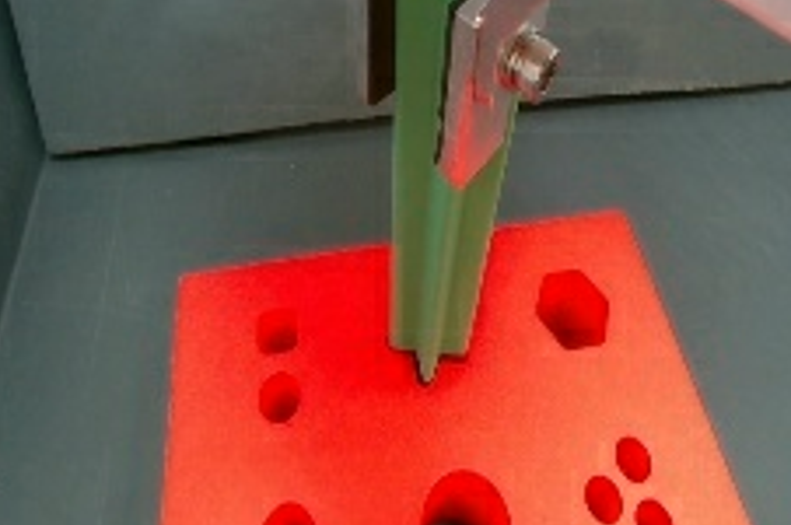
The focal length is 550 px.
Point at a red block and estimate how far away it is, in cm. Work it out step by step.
Position in the image: (575, 439)
Edge pixels: (169, 439), (712, 439)
Size in the image = 712 - 169 = 543 px
Actual size: about 23.1 cm
Depth = focal length * actual size / size in the image = 550 * 23.1 / 543 = 23.4 cm
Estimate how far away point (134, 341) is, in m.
0.305
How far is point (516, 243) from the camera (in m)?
0.282
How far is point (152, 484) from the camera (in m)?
0.268
